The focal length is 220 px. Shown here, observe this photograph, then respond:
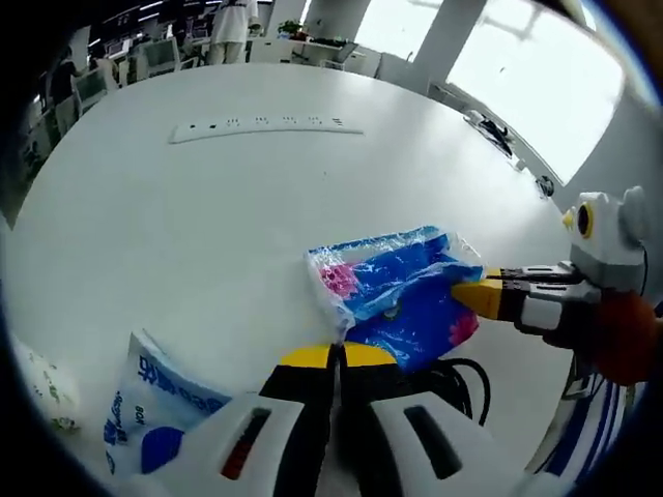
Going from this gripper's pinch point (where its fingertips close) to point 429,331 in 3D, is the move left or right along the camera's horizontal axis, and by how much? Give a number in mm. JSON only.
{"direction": "right", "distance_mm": 69}

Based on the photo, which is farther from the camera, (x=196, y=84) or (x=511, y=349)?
(x=196, y=84)

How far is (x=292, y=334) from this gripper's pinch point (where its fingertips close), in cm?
2.8

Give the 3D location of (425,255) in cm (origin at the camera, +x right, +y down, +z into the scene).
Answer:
(7.4, 0.7, 17.4)

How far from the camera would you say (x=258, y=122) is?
0.263m

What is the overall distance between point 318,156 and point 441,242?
0.170 meters

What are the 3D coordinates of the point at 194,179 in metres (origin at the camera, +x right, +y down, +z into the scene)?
(-0.143, -0.067, 0.176)

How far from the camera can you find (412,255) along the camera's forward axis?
0.560 ft

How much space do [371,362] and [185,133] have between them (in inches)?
12.95

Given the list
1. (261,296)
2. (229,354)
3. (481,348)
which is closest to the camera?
(229,354)

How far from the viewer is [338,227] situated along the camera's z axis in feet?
0.630

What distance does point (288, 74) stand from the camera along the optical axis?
47.2 cm

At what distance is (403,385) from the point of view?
0.065 m

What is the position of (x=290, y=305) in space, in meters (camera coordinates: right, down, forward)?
(-0.032, 0.040, 0.141)

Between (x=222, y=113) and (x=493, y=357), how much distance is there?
47.7 cm

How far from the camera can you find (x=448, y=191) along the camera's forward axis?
29.7 centimetres

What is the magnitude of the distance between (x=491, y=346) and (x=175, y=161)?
0.394 meters

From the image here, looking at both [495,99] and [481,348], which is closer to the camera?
[481,348]

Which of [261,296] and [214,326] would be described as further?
[261,296]

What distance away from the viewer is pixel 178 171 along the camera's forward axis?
17.6cm

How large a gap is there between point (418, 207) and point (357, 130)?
17.5 cm

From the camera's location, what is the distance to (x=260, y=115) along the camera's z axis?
278mm

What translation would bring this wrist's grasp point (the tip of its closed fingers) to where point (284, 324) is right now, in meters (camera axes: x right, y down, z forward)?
(-0.032, 0.000, 0.008)

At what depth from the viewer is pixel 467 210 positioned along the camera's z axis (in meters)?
0.285

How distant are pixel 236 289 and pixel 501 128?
1.690m

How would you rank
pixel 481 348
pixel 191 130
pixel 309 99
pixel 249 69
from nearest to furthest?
pixel 481 348, pixel 191 130, pixel 309 99, pixel 249 69

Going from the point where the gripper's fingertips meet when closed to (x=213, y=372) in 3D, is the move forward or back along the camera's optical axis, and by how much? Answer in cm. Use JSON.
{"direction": "back", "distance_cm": 2.3}
